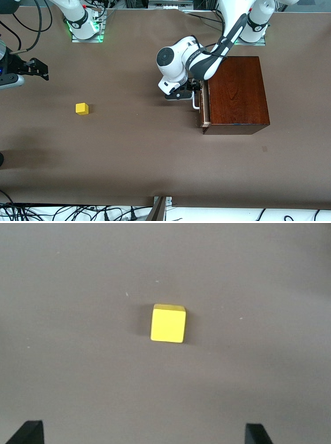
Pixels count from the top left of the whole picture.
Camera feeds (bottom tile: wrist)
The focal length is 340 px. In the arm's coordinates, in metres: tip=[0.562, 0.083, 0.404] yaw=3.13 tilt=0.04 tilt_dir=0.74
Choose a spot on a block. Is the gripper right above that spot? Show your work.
Block: pixel (168, 324)
Going straight down, the gripper lands at: (167, 312)
Gap right in the image ≈ 0.001 m
Gap up in the image ≈ -0.018 m
Image right, in the arm's axes = (cos(yaw), sin(yaw)) = (cos(3.13), sin(3.13)) = (-1.000, 0.012)
Image up, in the arm's axes = (-sin(yaw), cos(yaw)) = (-0.012, -1.000)
Move = gap right × image right + gap up × image up = 0.001 × (-1.000, 0.012) + (-0.018) × (-0.012, -1.000) = (-0.001, 0.018) m
Target = tip + move = (0.562, 0.083) + (-0.001, 0.018) = (0.561, 0.101) m
Length of the move = √((-0.001)² + 0.018²) = 0.018 m
Lined up (within 0.02 m)? 0.018 < 0.02, so yes
